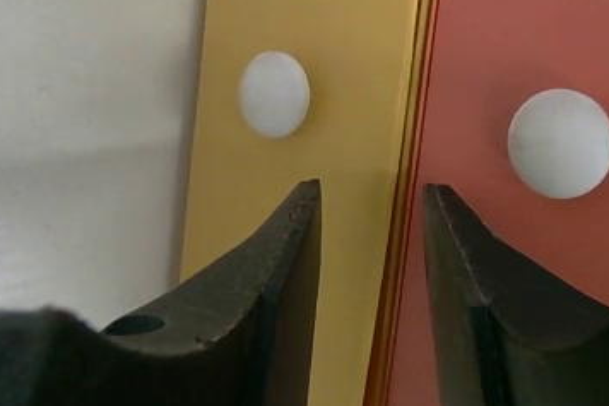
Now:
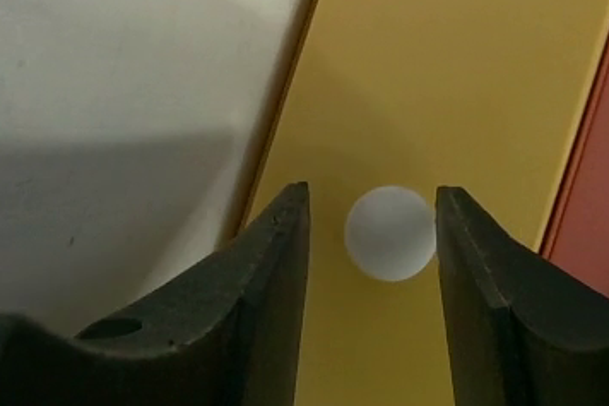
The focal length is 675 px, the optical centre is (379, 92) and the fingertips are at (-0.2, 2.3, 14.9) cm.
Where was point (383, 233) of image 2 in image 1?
[268, 95]
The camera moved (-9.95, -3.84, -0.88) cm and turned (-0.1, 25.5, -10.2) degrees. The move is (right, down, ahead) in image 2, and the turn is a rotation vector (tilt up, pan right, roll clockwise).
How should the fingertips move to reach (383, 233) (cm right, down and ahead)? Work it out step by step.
Match in image 1: (268, 95)
Lens distortion: small
Corrected for the turn = (268, 95) rotated by (0.1, -25.5, 10.2) degrees = (-87, 40)
Disparity in x = -87 - 383 = -470 px
Pixels from centre = -87 - 379 = -466 px
Depth = (focal length × move right - pixels from centre × move ahead) / disparity = (675 × (-9.95) - (-466) × (-0.88)) / (-470) = (-6716.25 - 410.08) / (-470) = -7126.33 / (-470) = 15.2 cm
Right of the camera = (x - centre x) × depth / focal length = (383 - 379) × 15.2 / 675 = 0.1 cm
Down from the camera = (y - centre y) × depth / focal length = (233 - 92) × 15.2 / 675 = 3.2 cm
Offset = (right, down, depth) - fingertips = (0.1, 3.2, 15.2) - (-0.2, 2.3, 14.9) = (0.3, 0.9, 0.3) cm
Between the fingers? yes
